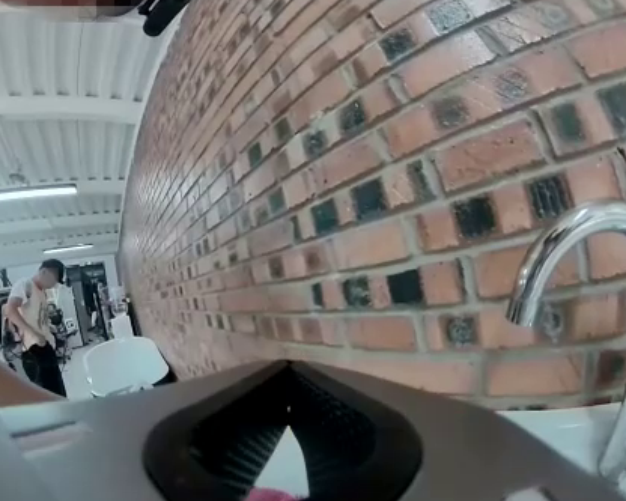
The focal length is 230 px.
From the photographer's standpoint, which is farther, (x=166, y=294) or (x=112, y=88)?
(x=112, y=88)

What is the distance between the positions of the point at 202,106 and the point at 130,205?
6.903 ft

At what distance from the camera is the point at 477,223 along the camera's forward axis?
215 mm

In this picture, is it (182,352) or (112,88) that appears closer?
(182,352)

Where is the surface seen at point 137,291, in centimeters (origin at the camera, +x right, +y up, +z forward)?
(-192.2, -45.0, 205.8)

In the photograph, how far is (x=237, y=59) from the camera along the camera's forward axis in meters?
0.452

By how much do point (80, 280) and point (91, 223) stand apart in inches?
51.31

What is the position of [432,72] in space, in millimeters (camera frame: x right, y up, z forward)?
(145, 206, 215)

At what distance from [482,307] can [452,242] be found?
7.8 centimetres

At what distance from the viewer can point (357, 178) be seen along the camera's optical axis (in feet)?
0.995

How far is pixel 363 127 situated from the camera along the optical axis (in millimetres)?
285

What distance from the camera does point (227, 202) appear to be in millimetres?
532

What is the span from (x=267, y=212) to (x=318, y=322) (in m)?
0.229

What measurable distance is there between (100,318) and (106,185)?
97.37 inches

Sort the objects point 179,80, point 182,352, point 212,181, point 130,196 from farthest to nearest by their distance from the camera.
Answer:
point 130,196
point 182,352
point 179,80
point 212,181

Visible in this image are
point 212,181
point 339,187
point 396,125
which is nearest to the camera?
point 396,125

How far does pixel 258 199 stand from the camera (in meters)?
0.451

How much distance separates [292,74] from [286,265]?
35.0 centimetres

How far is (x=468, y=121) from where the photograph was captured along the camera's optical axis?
0.203 metres

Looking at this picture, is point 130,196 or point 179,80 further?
point 130,196

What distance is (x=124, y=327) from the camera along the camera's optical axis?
2566 millimetres

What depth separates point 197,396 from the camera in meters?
0.064

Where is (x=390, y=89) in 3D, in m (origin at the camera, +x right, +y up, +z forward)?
(0.102, 0.204, 0.251)
